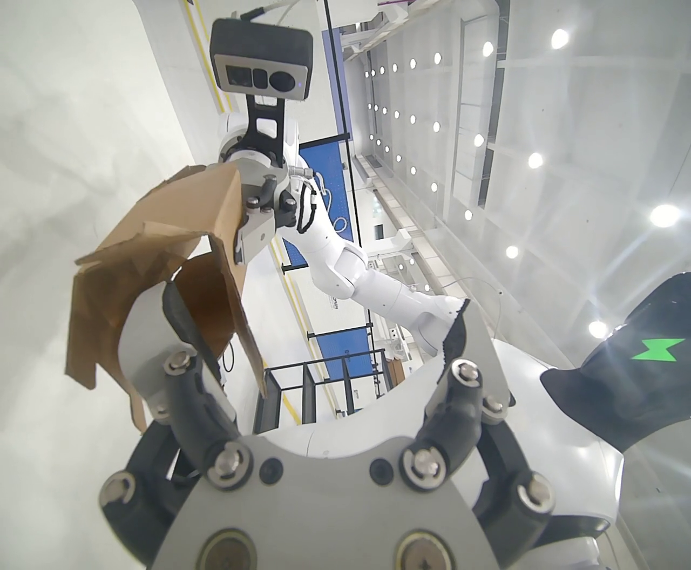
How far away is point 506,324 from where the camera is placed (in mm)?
4491

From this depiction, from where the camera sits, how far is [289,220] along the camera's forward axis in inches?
8.36

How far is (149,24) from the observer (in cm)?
151.3

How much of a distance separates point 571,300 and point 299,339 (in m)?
3.825

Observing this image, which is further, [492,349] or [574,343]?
[574,343]

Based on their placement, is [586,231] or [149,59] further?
[586,231]

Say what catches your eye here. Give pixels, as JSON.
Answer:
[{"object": "carton", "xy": [134, 258]}]

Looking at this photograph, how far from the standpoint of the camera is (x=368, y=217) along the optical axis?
21.005ft

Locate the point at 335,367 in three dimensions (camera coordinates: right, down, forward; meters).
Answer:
(0.069, 1.038, 3.463)

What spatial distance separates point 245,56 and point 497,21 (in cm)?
538.2

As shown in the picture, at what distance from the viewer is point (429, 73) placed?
4901 mm

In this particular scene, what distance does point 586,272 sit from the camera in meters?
3.094

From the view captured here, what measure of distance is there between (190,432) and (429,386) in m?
0.425

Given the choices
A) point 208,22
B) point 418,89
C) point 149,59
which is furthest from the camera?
point 418,89

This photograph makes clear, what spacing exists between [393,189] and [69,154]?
7183 mm

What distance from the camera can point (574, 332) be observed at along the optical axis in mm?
3389

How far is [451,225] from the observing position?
220.14 inches

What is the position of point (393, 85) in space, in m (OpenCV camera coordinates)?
(1.519, -4.882, 5.976)
